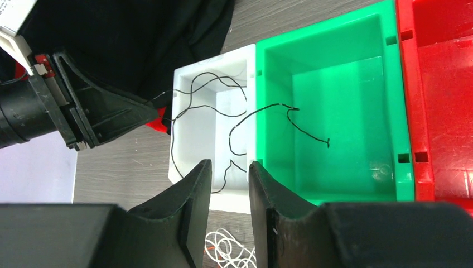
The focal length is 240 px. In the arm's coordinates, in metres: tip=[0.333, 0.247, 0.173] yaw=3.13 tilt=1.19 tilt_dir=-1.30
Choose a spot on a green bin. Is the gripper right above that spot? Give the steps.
Green bin: pixel (329, 72)
Going straight down, the gripper lands at: (309, 177)
Gap right in the image ≈ 0.035 m
Gap up in the image ≈ 0.117 m
Image right, in the arm's axes = (cos(yaw), sin(yaw)) = (cos(3.13), sin(3.13)) = (-1.000, 0.012)
Image up, in the arm's axes = (-sin(yaw), cos(yaw)) = (-0.012, -1.000)
Move = gap right * image right + gap up * image up = 0.035 * (-1.000, 0.012) + 0.117 * (-0.012, -1.000) = (-0.036, -0.117) m
New position = tip + move = (0.333, 0.247) + (-0.036, -0.117) = (0.297, 0.130) m
Distance to move = sqrt((-0.036)^2 + (-0.117)^2) = 0.122 m
Lined up (within 0.02 m)? 0.122 >= 0.02, so no
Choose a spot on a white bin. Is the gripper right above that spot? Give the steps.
White bin: pixel (202, 128)
Going straight down, the gripper lands at: (309, 177)
Gap right in the image ≈ -0.133 m
Gap up in the image ≈ 0.072 m
Image right, in the arm's axes = (cos(yaw), sin(yaw)) = (cos(3.13), sin(3.13)) = (-1.000, 0.012)
Image up, in the arm's axes = (-sin(yaw), cos(yaw)) = (-0.012, -1.000)
Move = gap right * image right + gap up * image up = -0.133 * (-1.000, 0.012) + 0.072 * (-0.012, -1.000) = (0.132, -0.074) m
New position = tip + move = (0.333, 0.247) + (0.132, -0.074) = (0.465, 0.173) m
Distance to move = sqrt(0.132^2 + (-0.074)^2) = 0.151 m
Lined up (within 0.02 m)? 0.151 >= 0.02, so no
